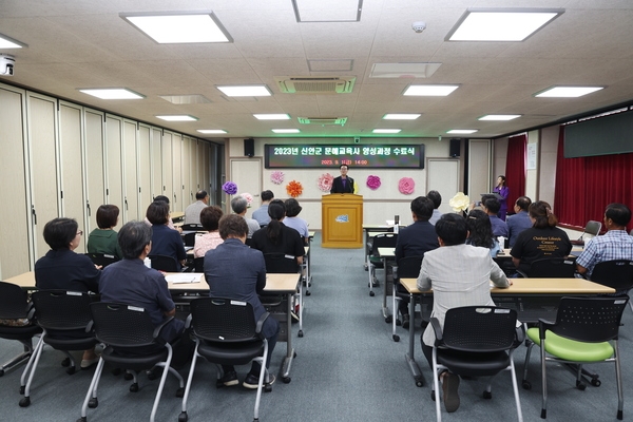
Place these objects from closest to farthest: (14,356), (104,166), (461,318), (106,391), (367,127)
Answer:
(461,318) < (106,391) < (14,356) < (104,166) < (367,127)

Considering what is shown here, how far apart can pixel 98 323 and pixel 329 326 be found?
232cm

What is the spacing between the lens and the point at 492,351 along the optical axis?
236 centimetres

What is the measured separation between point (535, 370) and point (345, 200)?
5449mm

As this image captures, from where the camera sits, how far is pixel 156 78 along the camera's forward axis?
4977 mm

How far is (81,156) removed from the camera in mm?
6789

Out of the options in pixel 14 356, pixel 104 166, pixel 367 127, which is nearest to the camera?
pixel 14 356

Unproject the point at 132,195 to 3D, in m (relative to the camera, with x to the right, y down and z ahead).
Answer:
(-3.90, -0.32, 8.45)

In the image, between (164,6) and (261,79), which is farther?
(261,79)

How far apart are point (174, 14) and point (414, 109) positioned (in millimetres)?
4908

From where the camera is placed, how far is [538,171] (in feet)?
29.9

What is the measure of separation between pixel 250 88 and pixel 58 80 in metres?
2.42

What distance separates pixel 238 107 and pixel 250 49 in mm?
3118

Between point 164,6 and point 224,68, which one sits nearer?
point 164,6

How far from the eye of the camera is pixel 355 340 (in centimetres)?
380

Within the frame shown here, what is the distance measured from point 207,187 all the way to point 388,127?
708 cm

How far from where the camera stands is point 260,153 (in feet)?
38.7

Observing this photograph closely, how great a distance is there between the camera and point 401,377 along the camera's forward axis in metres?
3.10

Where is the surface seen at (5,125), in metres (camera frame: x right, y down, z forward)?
(-3.98, -1.10, 5.11)

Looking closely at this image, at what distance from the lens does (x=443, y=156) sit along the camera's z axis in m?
11.7

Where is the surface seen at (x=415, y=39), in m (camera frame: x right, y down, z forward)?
(0.89, -1.54, 3.59)

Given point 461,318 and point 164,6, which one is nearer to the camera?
point 461,318

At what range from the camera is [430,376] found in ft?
10.2
